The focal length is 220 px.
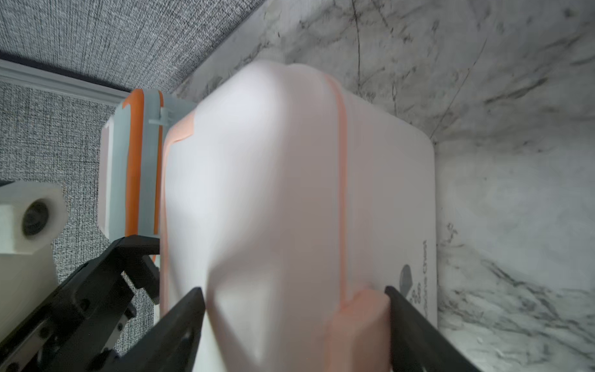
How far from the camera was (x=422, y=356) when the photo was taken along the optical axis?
6.9 centimetres

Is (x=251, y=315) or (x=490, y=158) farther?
(x=490, y=158)

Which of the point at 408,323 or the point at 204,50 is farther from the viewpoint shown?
the point at 204,50

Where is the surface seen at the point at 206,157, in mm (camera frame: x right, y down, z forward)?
(-42, -12, 99)

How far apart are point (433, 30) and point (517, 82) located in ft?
0.249

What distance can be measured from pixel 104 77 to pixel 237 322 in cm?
83.5

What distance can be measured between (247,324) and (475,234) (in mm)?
173

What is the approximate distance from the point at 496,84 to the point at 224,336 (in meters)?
0.224

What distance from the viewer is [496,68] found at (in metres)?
0.158

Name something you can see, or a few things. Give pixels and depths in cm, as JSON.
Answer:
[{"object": "blue kit", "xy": [134, 165], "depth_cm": 25.9}, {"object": "peach latch", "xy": [359, 313], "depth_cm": 7.9}]

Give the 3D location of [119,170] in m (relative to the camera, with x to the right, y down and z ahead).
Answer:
(-0.255, -0.021, 0.302)

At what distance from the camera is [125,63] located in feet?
1.773

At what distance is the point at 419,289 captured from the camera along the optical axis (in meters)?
0.140

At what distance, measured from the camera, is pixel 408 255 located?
0.128 meters

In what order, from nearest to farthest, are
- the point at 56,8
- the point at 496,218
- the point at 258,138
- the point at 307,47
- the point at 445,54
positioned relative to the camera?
1. the point at 258,138
2. the point at 496,218
3. the point at 445,54
4. the point at 307,47
5. the point at 56,8

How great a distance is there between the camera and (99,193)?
1.438ft

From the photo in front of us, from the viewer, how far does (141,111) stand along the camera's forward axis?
252mm

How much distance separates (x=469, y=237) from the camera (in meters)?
0.167
